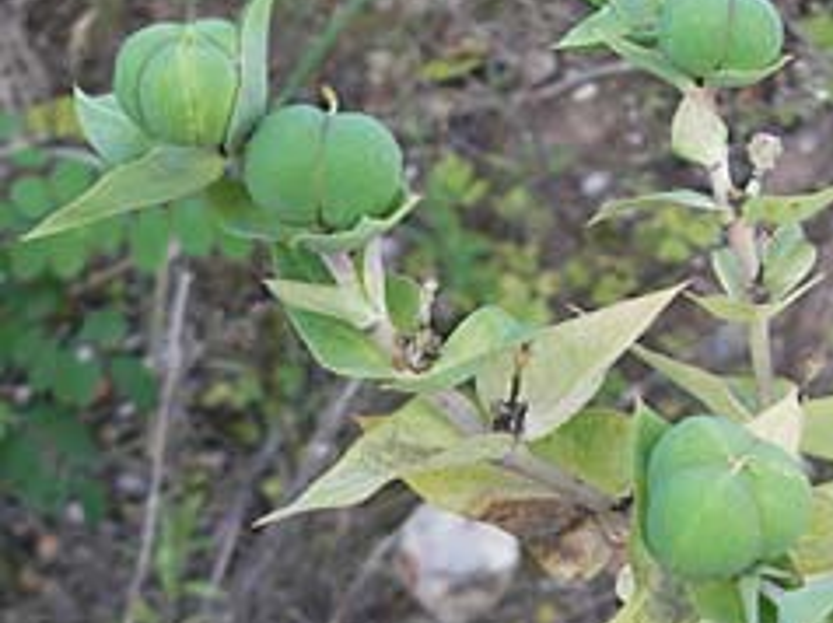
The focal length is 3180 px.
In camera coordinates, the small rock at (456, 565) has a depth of 60.5 cm.
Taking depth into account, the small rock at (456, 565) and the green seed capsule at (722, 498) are 36.0 cm apart.
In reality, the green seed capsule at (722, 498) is 1.3 cm wide.
